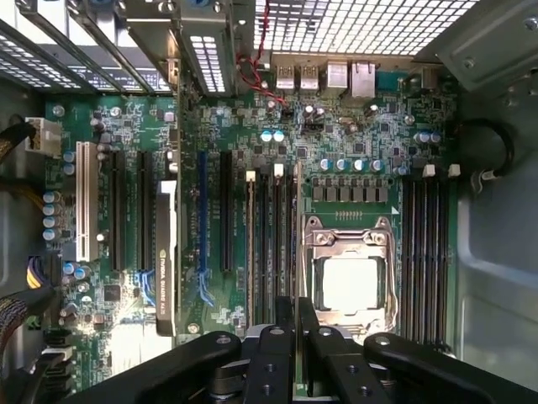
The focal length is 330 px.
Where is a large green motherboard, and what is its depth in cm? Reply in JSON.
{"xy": [273, 174], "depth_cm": 24.9}
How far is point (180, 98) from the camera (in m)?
0.182
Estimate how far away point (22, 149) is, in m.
0.226
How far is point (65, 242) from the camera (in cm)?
24.6
